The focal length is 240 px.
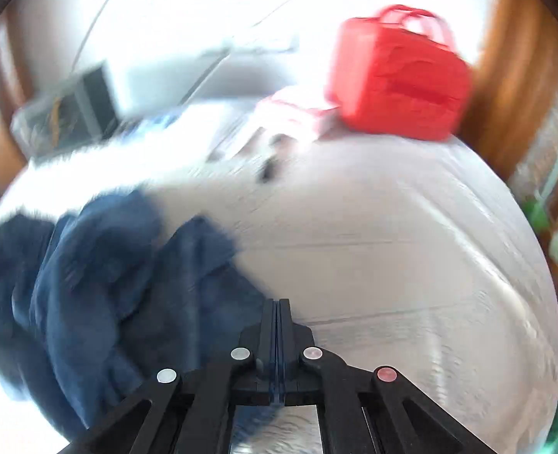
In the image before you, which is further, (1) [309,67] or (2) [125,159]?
(1) [309,67]

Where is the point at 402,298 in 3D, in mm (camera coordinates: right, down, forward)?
(139, 78, 232)

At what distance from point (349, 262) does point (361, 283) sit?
1.07 inches

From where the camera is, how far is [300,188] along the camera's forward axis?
1.055 ft

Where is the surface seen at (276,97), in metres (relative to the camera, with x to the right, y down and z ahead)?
(-0.004, -0.236, 0.386)

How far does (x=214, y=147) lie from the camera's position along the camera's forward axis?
14.15 inches

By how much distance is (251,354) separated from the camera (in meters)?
0.071

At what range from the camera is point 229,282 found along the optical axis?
217mm

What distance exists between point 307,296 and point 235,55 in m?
0.627

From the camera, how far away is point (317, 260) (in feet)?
0.843

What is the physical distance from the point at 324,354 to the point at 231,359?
3.1 cm

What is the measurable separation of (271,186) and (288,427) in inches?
11.23

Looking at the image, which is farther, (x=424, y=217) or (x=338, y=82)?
(x=338, y=82)

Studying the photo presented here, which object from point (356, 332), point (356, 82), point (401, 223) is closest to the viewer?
point (356, 332)

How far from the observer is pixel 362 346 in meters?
0.201

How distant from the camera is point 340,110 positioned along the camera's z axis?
0.401 m

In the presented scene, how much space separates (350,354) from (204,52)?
720 mm

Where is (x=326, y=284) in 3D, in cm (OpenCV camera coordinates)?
(5.0, 6.0, 24.1)

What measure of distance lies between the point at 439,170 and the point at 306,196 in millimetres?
297

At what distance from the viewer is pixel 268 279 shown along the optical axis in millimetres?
242

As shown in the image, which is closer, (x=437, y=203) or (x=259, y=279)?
(x=259, y=279)

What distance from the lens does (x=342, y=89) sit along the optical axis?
387 mm

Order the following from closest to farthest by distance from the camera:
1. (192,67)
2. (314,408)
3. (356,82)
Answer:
(314,408), (356,82), (192,67)
